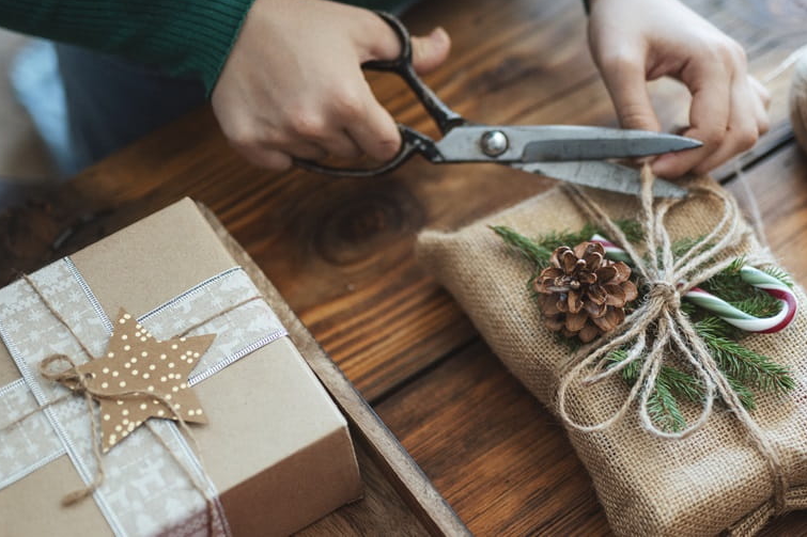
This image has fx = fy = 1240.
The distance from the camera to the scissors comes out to 27.8 in.
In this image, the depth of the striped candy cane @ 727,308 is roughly 24.6 in.
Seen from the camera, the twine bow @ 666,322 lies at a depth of 24.5 in.
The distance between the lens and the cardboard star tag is 22.2 in.
